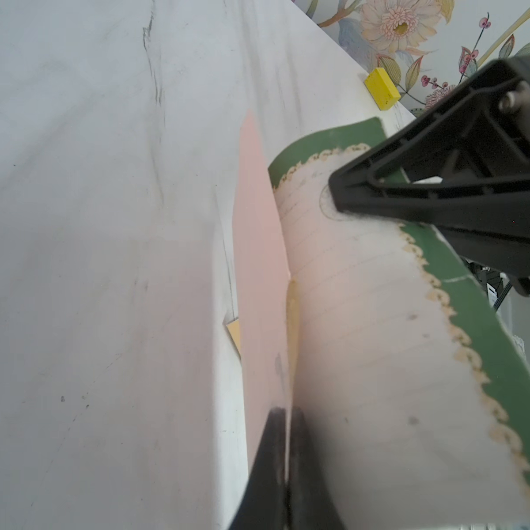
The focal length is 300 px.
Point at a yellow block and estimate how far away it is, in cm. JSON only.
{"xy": [379, 83], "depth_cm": 51.6}
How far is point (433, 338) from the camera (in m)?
0.082
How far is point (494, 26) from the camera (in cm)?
51.8
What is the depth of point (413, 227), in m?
0.099
